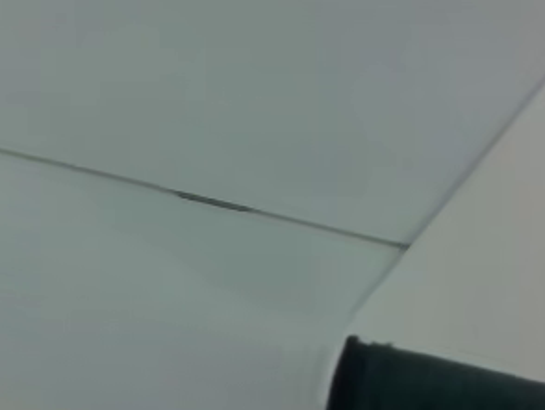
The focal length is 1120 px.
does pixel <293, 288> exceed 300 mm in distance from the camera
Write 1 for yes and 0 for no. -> 1
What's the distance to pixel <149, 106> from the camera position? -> Roughly 605 mm from the viewpoint.
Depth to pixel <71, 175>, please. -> Roughly 672 mm from the viewpoint.
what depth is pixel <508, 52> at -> 543 mm from the camera.
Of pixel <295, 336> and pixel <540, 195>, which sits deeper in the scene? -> pixel <295, 336>
